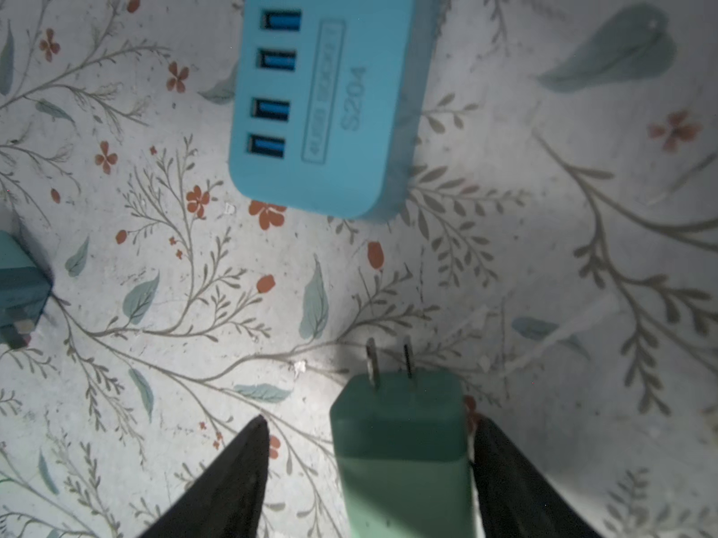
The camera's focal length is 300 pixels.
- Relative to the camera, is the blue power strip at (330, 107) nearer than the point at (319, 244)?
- Yep
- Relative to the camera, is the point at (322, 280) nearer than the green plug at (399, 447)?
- Nope
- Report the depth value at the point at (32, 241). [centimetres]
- 17.5cm
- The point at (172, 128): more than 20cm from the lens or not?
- Nope
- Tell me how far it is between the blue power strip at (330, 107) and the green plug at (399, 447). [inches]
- 3.6in
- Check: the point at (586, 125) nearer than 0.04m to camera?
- Nope
